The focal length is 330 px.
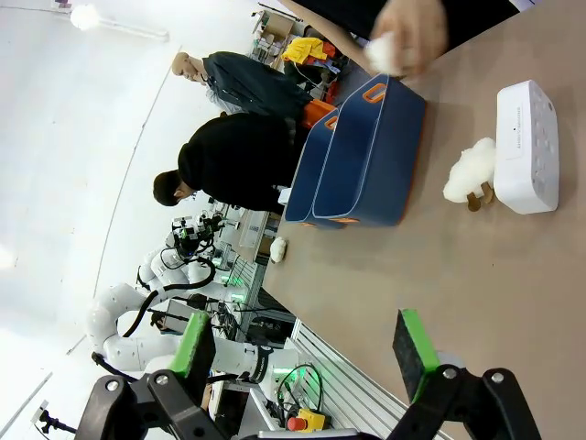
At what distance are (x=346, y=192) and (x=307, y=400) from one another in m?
0.66

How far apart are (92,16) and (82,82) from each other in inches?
43.69

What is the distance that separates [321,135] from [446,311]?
62.4 cm

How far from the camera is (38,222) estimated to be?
13.256 feet

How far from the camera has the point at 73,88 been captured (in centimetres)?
394.2

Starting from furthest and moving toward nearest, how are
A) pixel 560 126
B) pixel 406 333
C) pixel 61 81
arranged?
pixel 61 81 → pixel 560 126 → pixel 406 333

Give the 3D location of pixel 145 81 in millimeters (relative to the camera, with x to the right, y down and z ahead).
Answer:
(-2254, -2203, 4353)

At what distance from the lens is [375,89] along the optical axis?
2.013ft

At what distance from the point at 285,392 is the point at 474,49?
109.8cm

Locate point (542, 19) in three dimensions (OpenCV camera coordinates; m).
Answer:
(0.351, -0.291, 0.301)

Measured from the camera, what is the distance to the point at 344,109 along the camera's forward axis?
698mm

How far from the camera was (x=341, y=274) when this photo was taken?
687mm

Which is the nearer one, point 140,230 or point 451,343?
point 451,343

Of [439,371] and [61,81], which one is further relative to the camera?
[61,81]

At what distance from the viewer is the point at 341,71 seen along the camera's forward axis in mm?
3537

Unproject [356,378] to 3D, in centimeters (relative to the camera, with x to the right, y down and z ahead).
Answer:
(16.0, 38.4, 77.2)

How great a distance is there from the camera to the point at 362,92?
0.65 m

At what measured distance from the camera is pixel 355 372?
0.78 m

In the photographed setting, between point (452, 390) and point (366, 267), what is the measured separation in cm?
52.7

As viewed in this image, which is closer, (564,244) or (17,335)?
(564,244)

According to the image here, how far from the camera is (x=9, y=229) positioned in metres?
3.81

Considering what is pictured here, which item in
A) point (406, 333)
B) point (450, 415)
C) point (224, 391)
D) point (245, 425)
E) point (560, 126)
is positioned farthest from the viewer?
point (224, 391)

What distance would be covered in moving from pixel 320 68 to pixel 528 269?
3.69 meters
